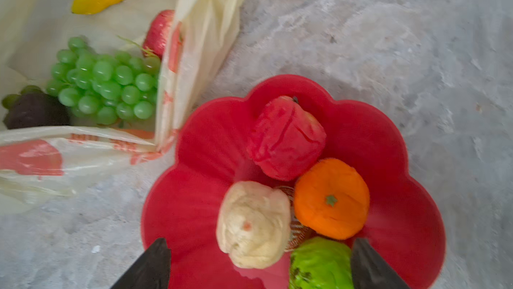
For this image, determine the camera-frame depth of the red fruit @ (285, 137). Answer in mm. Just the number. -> 210
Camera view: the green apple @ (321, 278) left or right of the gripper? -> right
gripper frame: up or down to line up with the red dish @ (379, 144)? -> down
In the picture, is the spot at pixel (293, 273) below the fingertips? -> yes
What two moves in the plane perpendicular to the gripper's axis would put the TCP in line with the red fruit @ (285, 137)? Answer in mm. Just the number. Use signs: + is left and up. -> (-21, -26)
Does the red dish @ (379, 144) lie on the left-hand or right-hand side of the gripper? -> right
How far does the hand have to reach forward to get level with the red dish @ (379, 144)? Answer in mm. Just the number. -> 135
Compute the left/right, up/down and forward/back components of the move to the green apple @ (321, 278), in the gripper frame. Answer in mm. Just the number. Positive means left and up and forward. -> (-45, -97, 47)
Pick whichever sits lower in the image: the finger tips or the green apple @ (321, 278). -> the green apple @ (321, 278)
